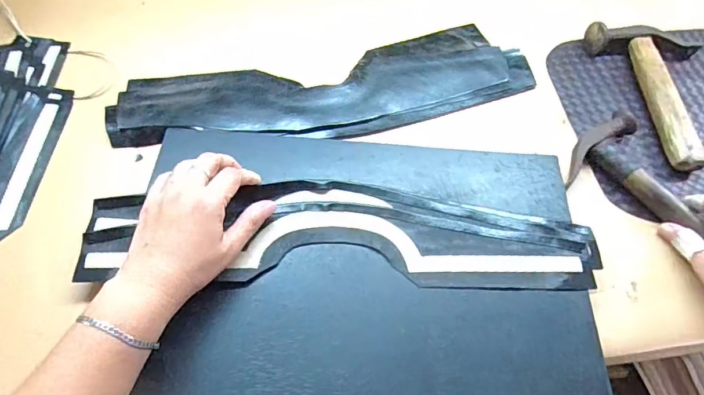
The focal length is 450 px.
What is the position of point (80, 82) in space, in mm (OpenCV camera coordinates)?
(-319, -135, 511)

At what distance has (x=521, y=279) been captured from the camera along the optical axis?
0.397 meters

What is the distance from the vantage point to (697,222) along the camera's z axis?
433mm

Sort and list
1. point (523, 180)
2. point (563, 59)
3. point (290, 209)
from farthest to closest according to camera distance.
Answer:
point (563, 59) → point (523, 180) → point (290, 209)

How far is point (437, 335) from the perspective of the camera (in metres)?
0.371

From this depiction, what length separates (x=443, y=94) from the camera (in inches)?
20.29

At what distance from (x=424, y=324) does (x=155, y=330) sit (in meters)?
0.210

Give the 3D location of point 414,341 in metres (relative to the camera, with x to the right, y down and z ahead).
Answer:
(0.051, 0.117, 0.367)

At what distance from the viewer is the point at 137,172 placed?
45.4cm

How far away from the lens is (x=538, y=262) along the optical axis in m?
0.400

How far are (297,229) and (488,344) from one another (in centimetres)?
18.8

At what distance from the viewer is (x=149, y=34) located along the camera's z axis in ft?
1.869

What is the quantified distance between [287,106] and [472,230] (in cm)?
23.8

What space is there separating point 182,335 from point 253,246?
90mm

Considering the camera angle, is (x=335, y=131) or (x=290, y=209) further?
(x=335, y=131)

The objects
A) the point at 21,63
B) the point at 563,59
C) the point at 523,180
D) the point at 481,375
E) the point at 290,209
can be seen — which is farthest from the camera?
the point at 563,59

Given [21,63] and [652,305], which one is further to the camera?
[21,63]

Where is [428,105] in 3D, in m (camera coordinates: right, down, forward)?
(0.086, -0.105, 0.510)

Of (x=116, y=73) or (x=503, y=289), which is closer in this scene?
(x=503, y=289)

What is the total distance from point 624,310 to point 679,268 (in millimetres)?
64

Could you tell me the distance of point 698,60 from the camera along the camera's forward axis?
567mm

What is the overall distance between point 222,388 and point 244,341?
0.123ft

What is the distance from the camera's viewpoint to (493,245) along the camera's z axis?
0.407m
